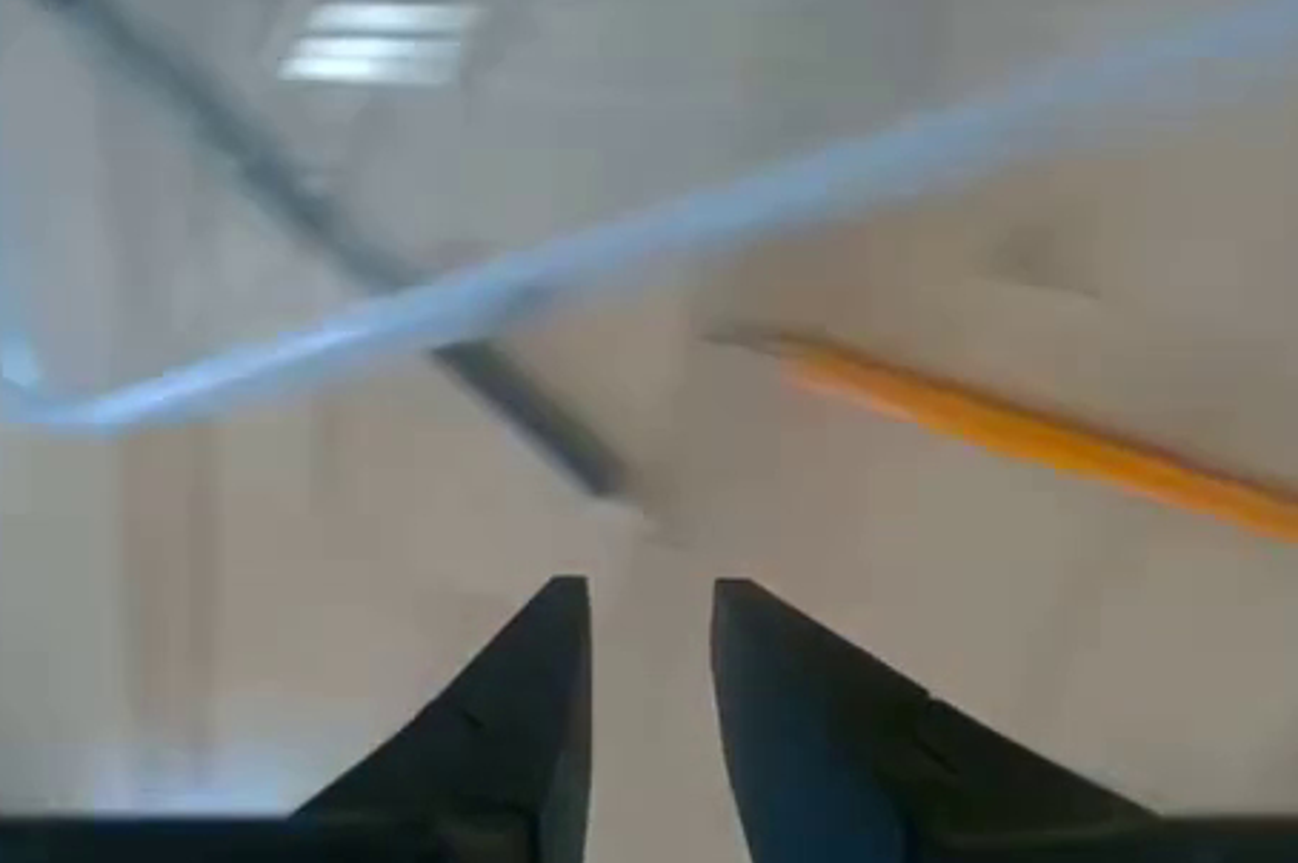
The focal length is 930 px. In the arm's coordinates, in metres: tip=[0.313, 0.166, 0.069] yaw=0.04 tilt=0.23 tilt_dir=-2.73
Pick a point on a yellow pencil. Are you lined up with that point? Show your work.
Yellow pencil: pixel (841, 370)
Going straight down, the gripper lands at: (693, 416)
Error right in the image ≈ 0.025 m
Error up in the image ≈ 0.011 m
Image right, in the arm's axes = (cos(yaw), sin(yaw)) = (cos(0.04), sin(0.04)) = (0.999, 0.040)
Image up, in the arm's axes = (-sin(yaw), cos(yaw)) = (-0.040, 0.999)
Move = error right × image right + error up × image up = 0.025 × (0.999, 0.040) + 0.011 × (-0.040, 0.999) = (0.025, 0.012) m
Target = tip + move = (0.313, 0.166) + (0.025, 0.012) = (0.338, 0.178) m
Distance to move = √(0.025² + 0.012²) = 0.028 m
Lined up (within 0.02 m)? 0.028 ≥ 0.02, so no
